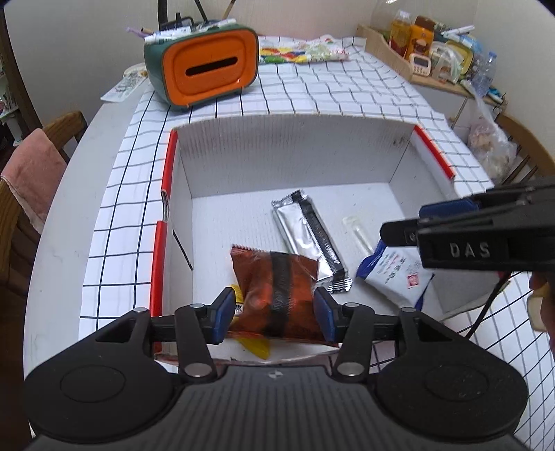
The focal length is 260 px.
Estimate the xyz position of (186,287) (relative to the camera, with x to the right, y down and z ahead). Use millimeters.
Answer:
(-80, 51, 222)

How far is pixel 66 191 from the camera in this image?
0.320m

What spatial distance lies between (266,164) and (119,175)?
228 mm

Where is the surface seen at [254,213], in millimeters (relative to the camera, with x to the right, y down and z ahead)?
(-24, -20, 309)

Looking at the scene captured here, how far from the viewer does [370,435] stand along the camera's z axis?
3.7cm

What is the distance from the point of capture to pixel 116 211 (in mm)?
300

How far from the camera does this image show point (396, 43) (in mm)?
581

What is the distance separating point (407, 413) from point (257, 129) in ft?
0.862

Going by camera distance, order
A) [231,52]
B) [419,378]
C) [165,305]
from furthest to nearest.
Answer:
1. [231,52]
2. [165,305]
3. [419,378]

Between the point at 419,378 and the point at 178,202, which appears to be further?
the point at 178,202

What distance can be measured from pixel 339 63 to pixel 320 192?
498 mm

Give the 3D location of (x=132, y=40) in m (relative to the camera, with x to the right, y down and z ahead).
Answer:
(-0.458, -0.615, 0.574)

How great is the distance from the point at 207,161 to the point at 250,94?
28.1cm

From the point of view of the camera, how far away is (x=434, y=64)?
57.8 cm

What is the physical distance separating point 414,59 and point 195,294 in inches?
32.64

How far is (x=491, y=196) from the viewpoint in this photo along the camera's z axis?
14.1 cm

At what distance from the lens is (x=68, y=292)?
234 mm

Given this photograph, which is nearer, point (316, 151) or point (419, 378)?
point (419, 378)

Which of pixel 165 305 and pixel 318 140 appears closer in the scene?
pixel 165 305

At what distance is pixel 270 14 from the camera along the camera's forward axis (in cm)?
62.8

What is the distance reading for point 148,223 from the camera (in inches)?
11.55

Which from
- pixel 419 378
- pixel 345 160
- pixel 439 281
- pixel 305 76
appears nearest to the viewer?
pixel 419 378

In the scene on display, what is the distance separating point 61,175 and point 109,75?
46.8cm
